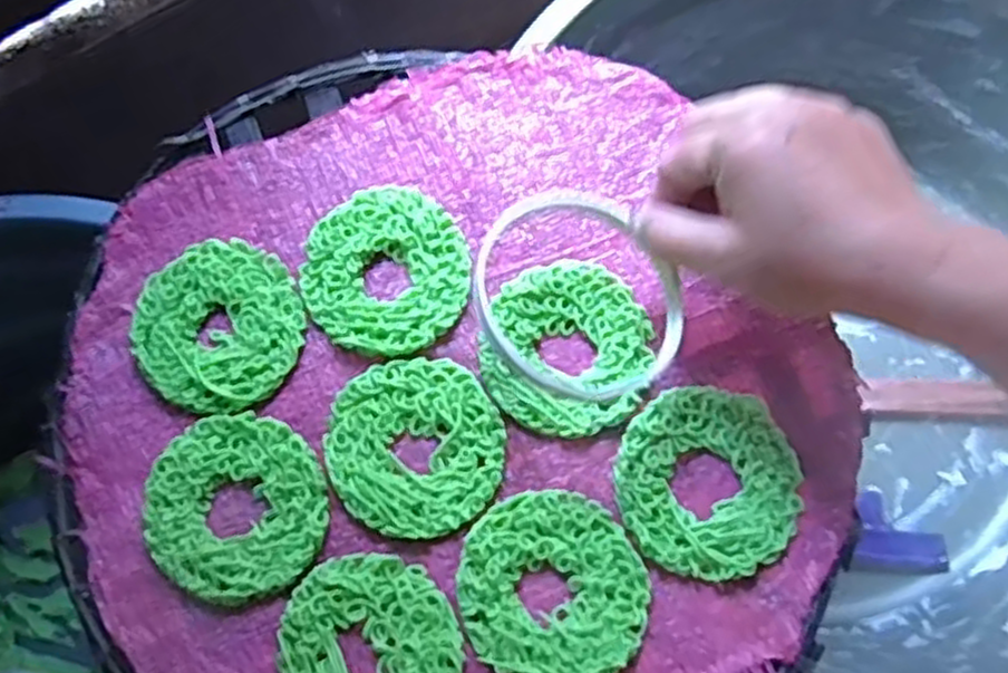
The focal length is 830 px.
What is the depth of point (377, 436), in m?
0.364
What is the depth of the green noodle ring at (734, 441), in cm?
35.7
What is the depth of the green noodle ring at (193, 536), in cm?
35.9
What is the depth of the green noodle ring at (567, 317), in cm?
37.4
